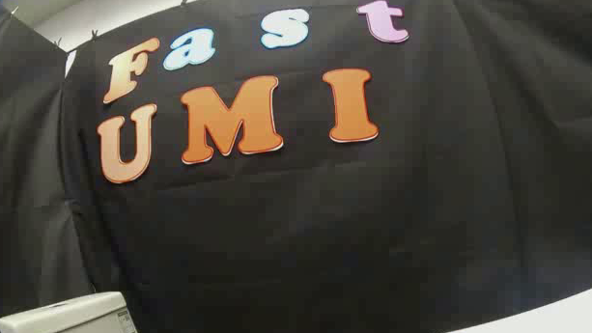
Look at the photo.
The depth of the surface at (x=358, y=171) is 1.18 metres.
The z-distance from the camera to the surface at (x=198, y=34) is 1.35 metres.
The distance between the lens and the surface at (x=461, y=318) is 1.04 metres.
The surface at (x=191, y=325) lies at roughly 1.20 metres from the camera.
